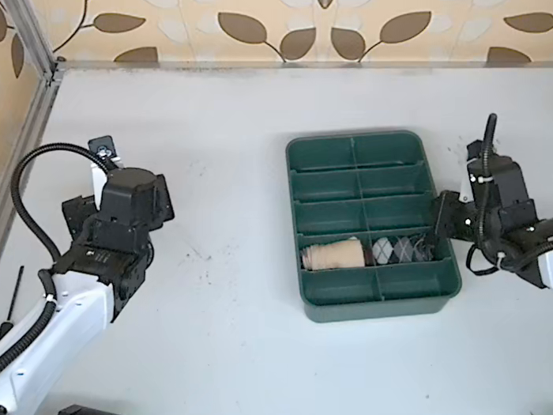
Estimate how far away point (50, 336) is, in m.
0.512
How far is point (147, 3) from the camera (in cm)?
114.7
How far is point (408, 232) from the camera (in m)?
0.907
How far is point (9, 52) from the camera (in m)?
1.145
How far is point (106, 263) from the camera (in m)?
0.620
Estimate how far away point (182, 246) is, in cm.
96.9
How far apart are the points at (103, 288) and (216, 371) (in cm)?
75.2
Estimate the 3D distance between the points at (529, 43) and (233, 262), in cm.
75.9
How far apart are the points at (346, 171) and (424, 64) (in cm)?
38.0
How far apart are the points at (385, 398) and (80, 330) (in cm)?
46.4
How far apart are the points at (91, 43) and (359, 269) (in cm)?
73.7
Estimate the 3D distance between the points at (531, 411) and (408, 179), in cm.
39.2
